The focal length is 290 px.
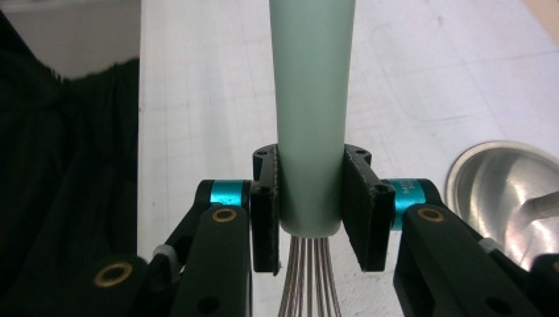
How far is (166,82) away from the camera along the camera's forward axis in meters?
0.31

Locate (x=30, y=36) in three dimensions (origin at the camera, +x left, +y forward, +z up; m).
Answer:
(1.047, 1.201, 0.513)

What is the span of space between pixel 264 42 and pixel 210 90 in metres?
0.09

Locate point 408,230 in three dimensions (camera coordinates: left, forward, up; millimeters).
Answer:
(-30, 67, -17)

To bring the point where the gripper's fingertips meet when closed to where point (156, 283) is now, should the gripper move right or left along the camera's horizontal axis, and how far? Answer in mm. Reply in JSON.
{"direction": "left", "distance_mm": 32}

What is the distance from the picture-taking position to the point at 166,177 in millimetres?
268

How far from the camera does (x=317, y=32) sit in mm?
75

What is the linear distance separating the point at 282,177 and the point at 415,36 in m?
0.34

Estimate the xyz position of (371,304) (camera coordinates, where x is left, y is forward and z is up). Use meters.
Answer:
(-0.072, 0.224, -0.115)

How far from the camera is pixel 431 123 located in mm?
298

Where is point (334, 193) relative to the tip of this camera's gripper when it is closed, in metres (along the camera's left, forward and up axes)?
(-0.009, -0.017, -0.005)

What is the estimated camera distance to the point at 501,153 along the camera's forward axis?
0.28 metres

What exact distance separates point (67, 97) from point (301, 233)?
1.488 feet

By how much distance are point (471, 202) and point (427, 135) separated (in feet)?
0.25

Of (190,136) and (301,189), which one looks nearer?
(301,189)

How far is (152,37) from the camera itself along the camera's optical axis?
342 millimetres

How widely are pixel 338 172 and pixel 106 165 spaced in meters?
0.40

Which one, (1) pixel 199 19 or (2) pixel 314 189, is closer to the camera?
(2) pixel 314 189

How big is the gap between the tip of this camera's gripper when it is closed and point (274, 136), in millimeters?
178

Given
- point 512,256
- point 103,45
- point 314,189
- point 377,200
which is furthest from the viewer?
point 103,45

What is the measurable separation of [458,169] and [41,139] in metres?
0.47

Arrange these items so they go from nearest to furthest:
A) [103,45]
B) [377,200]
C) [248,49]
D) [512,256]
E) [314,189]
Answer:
[377,200] < [314,189] < [512,256] < [248,49] < [103,45]

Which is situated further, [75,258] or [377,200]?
[75,258]

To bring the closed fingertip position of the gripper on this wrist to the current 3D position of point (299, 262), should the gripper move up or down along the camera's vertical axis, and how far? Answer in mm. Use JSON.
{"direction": "down", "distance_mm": 28}

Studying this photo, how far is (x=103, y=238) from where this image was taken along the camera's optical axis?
351 mm

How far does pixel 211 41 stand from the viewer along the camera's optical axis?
34.1 centimetres

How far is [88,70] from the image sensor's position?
3.700 ft
